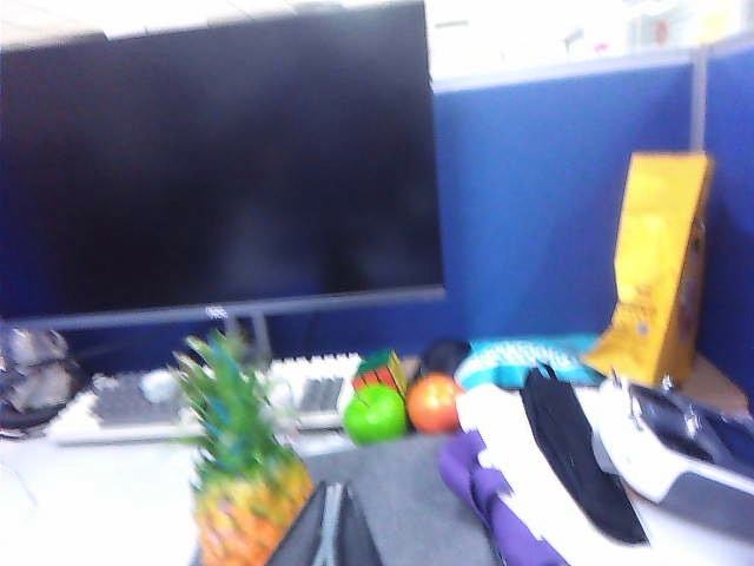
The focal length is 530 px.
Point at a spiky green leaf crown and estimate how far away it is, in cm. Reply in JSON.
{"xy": [226, 394], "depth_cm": 41.3}
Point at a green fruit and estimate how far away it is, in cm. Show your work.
Position in the image: (375, 418)
Edges: (344, 418), (404, 407)
Size in the image = sqrt((404 - 344)**2 + (418 - 407)**2) = 61 px
Real size ~ 7.7 cm
Distance = focal length * real size / size in the image = 530 * 7.7 / 61 = 66.9 cm
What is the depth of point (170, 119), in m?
0.660
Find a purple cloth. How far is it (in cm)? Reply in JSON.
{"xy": [477, 484], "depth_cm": 48.6}
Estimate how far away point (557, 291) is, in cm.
83.6
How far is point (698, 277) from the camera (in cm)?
68.0
